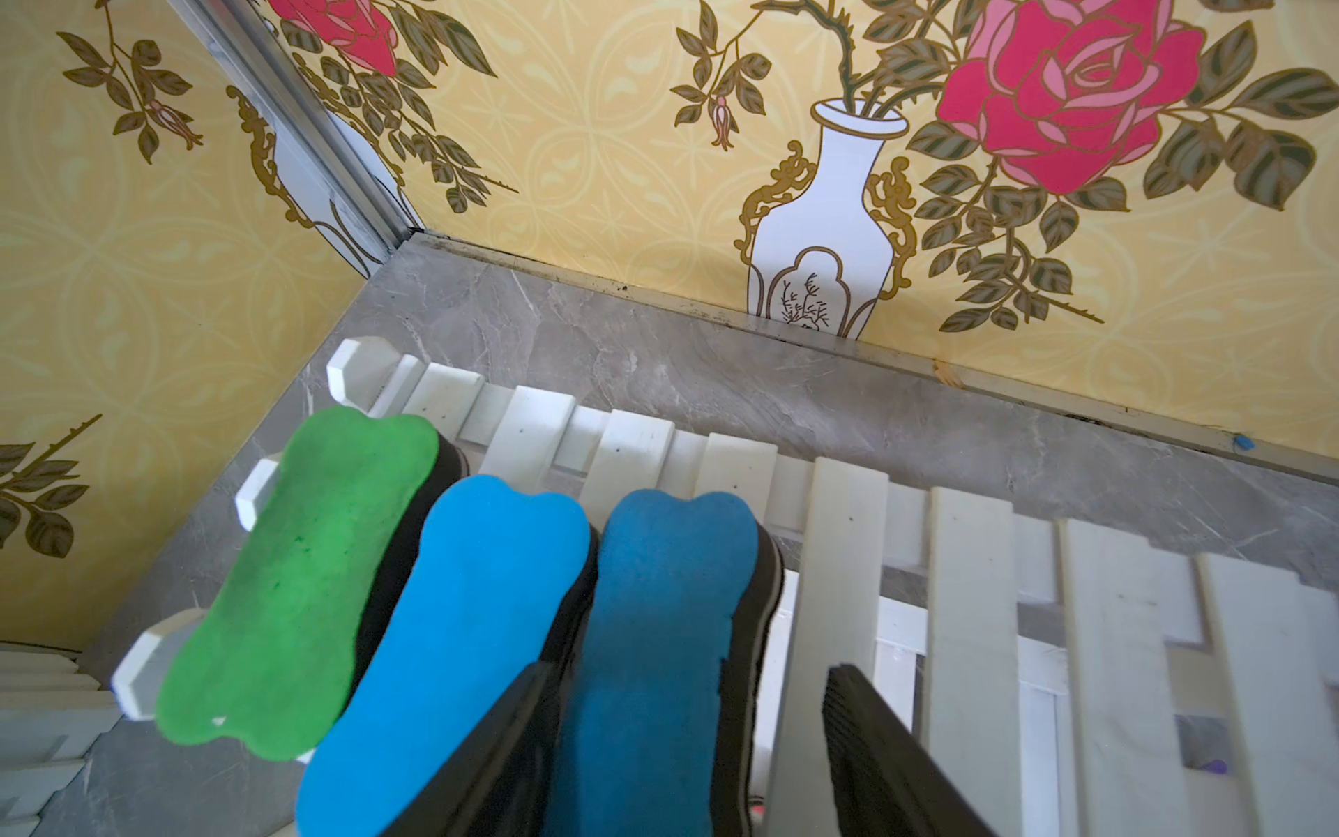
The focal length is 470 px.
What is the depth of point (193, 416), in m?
0.474
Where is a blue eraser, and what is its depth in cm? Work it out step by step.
Position in the image: (667, 616)
Opposite edges: (580, 657), (757, 681)
Size in the image = sqrt((757 - 580)^2 + (681 - 657)^2) = 179 px
True size: about 3.6 cm
Depth = focal length * true size / size in the image = 470 * 3.6 / 179 = 9.5 cm
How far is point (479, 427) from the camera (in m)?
0.146
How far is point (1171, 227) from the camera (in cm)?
31.7
